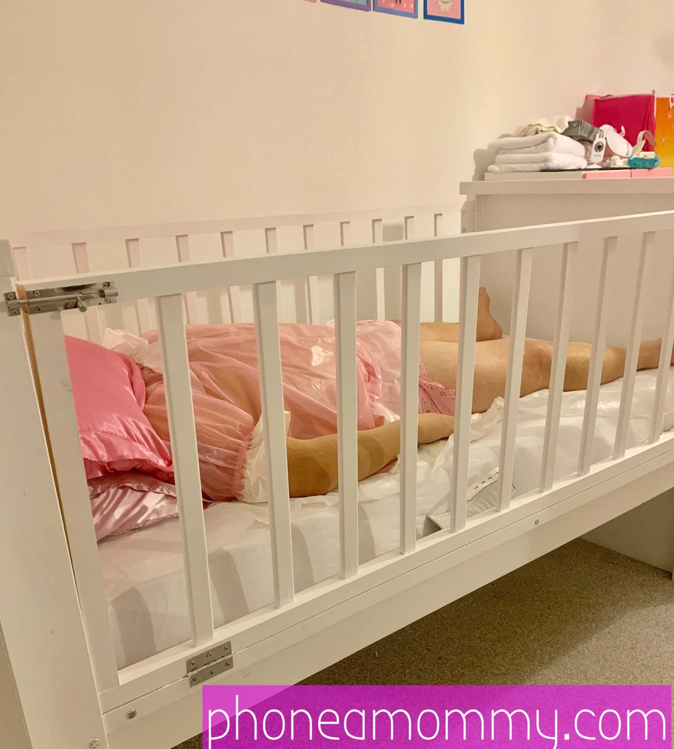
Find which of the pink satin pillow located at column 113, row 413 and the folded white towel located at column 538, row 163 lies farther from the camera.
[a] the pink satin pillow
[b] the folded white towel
b
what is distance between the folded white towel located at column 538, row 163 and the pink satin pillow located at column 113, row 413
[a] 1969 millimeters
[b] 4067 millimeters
a
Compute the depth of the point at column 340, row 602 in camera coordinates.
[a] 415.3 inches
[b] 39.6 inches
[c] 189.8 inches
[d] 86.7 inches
d
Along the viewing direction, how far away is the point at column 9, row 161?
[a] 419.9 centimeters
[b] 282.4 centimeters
b
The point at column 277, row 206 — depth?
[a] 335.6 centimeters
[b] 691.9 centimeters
a
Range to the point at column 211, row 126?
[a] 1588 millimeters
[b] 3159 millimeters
b
